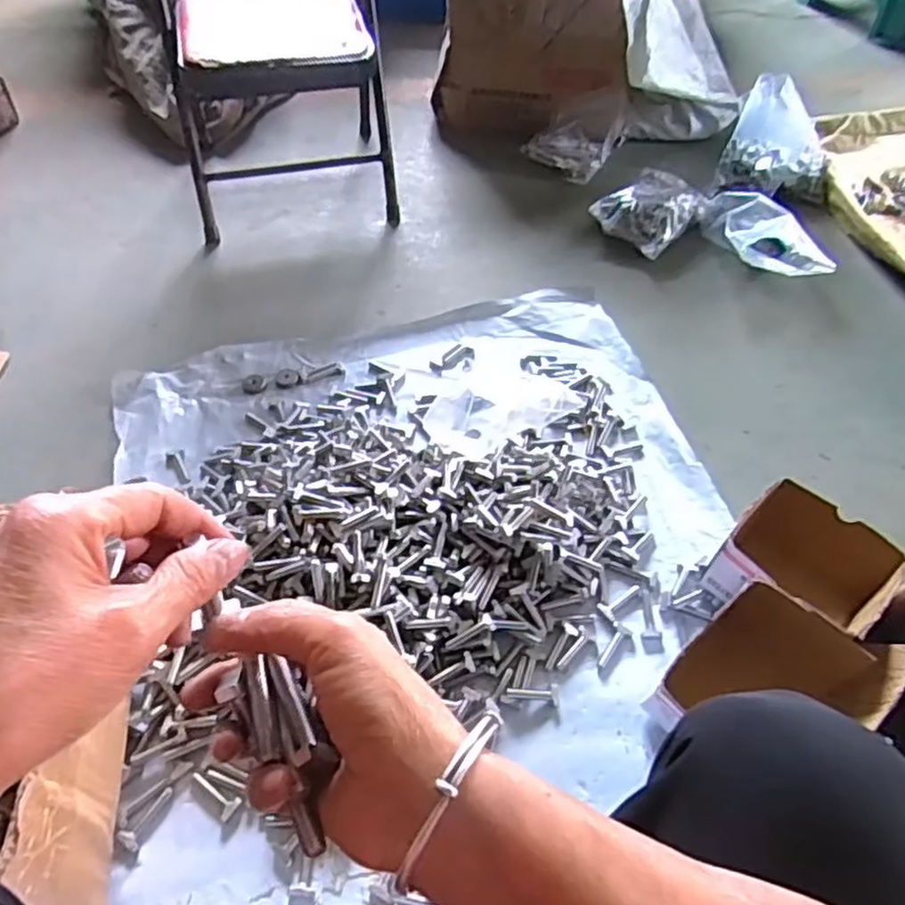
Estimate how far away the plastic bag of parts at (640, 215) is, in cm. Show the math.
Endpoints: (613, 237), (679, 177)
Actual size ≈ 14.6 cm
Size in the image = √((679 − 613)² + (237 − 177)²) = 89 px
Focal length ≈ 700 px
Depth = focal length × actual size ÷ size in the image = 700 × 14.6 ÷ 89 = 114.8 cm
